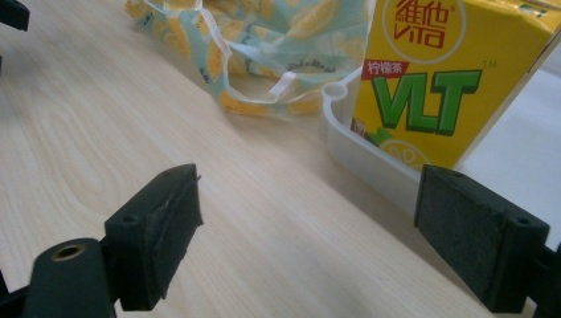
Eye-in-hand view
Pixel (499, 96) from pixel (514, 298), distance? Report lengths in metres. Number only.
0.075
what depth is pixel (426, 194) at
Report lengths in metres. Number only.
0.093
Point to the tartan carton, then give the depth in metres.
No tartan carton visible.
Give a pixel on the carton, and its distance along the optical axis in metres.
(438, 80), 0.124 m
